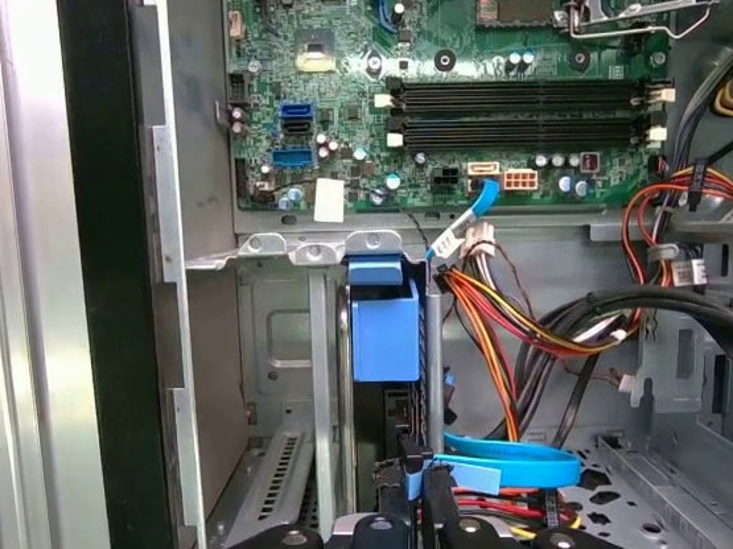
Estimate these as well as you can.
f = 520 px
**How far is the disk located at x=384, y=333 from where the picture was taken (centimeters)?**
16.7 cm

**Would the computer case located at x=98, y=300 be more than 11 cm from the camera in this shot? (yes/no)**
yes

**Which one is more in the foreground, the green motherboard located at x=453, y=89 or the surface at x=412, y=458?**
the surface at x=412, y=458

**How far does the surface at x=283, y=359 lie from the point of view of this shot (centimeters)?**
33.0 cm

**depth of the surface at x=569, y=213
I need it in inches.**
12.4 in

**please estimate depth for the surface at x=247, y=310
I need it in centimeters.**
32.7 cm

